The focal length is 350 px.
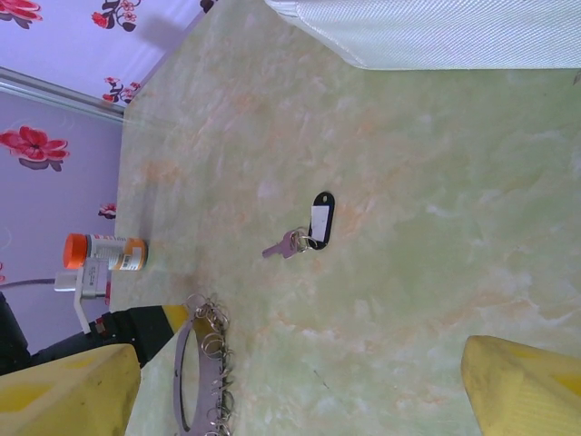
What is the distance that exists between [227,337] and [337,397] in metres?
0.154

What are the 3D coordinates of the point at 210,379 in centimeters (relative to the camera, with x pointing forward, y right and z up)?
(39.1, -9.2, -17.8)

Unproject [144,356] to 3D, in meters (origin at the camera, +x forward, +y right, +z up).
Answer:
(0.365, -0.154, -0.143)

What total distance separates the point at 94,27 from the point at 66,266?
1.293 ft

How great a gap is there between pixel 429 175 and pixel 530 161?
2.27 inches

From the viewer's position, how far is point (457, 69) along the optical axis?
8.96 inches

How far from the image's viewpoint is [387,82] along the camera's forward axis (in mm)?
268

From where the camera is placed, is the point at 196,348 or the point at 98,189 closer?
the point at 196,348

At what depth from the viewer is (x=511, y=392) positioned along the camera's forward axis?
0.243 ft

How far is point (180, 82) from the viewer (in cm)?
56.0

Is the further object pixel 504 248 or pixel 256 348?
pixel 256 348

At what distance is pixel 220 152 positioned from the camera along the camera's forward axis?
43.7 cm

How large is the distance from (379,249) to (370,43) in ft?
0.453

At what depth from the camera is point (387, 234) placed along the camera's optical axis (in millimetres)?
252

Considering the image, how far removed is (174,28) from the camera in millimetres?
587

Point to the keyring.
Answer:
(186, 381)

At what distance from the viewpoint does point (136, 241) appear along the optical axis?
563 millimetres

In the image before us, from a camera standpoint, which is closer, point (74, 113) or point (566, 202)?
point (566, 202)
